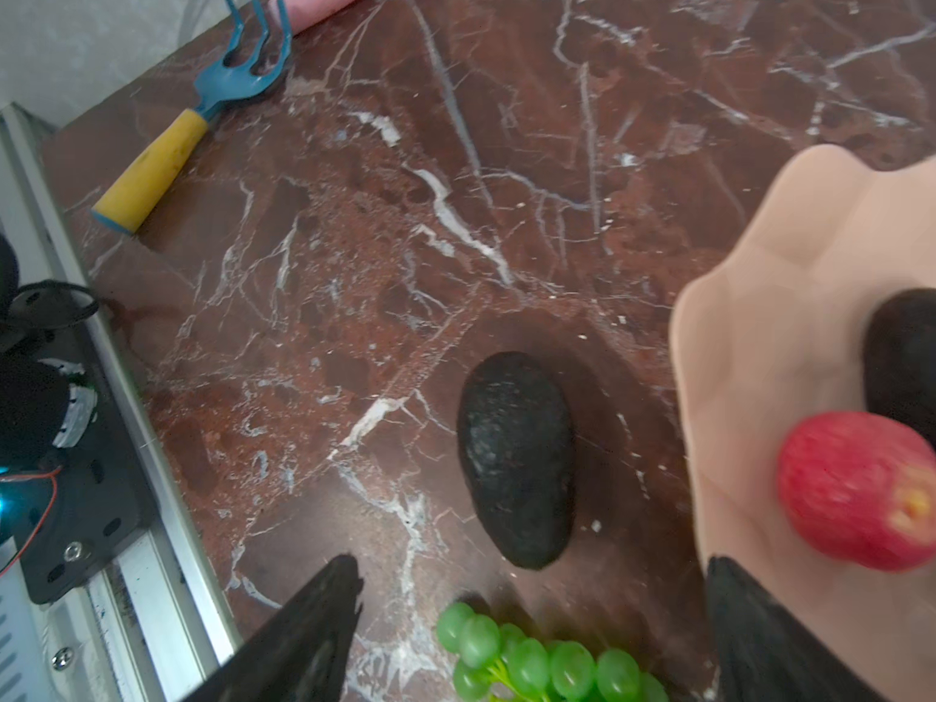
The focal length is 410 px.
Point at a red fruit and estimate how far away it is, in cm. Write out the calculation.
Location: (863, 483)
Endpoints: (847, 559), (887, 418)
Span in pixels = √((887 - 847)² + (559 - 418)²) = 147 px
Real span ≈ 5.4 cm
Distance = focal length · real span / span in pixels = 410 · 5.4 / 147 = 15.1 cm
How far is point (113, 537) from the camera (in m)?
0.23
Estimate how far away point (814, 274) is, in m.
0.21
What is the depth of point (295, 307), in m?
0.28
